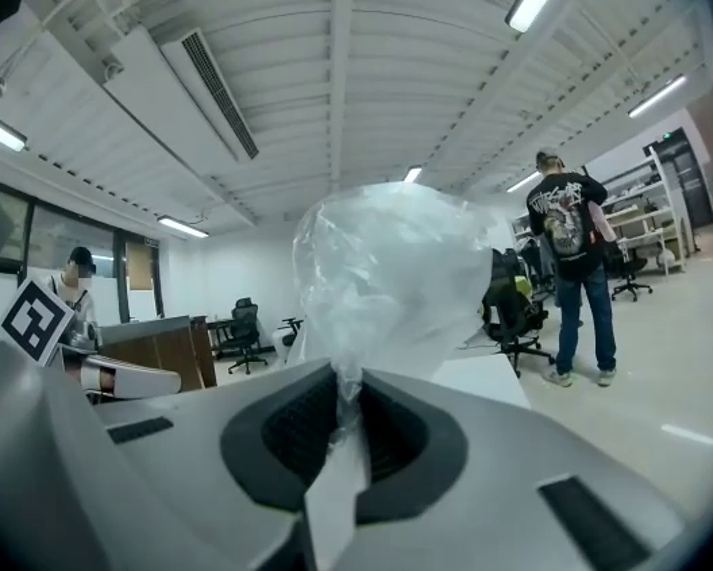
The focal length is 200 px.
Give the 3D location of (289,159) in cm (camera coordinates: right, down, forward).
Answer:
(-86.2, -160.5, 223.3)

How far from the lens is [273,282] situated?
3889 mm

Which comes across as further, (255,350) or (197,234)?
(255,350)

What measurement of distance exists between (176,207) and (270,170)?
5.863 feet

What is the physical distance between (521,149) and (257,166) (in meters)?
4.092

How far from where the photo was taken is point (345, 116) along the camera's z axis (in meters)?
1.694

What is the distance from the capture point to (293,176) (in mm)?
2633

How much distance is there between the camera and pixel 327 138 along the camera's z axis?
1.984 metres

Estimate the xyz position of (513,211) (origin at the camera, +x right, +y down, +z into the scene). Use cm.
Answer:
(385.3, -170.7, 403.5)

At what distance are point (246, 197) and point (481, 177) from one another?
4450mm

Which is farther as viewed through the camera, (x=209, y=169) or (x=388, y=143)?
(x=388, y=143)

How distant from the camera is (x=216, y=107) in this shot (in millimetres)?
971

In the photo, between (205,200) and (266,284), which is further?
(266,284)

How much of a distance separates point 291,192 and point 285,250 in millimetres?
1257

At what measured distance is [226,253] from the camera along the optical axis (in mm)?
3795

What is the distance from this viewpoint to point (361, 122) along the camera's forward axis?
1.815 m

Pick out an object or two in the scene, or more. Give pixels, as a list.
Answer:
- bag (386, 278)

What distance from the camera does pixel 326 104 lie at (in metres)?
1.482
